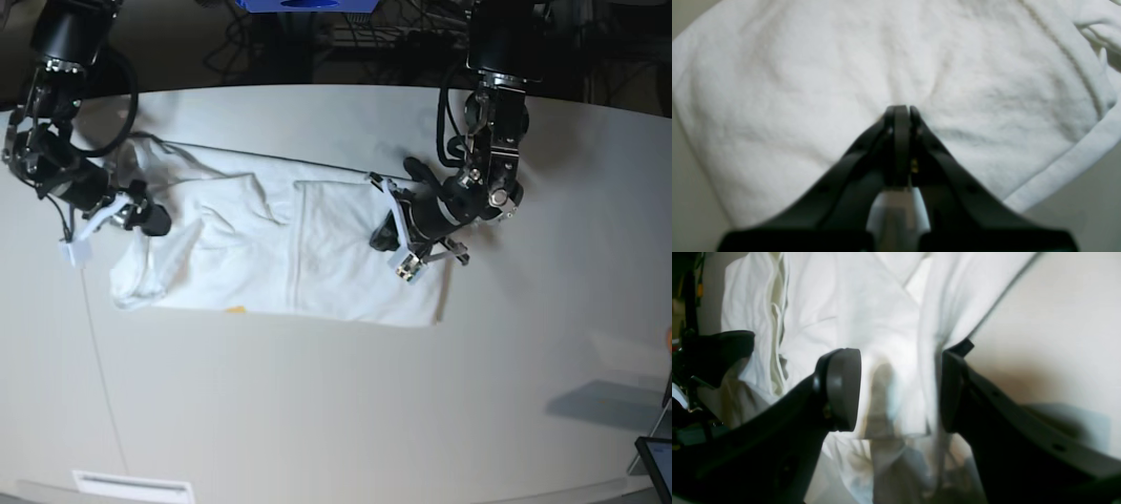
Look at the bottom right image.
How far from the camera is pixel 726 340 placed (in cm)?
28.2

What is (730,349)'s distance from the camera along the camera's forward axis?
289 mm
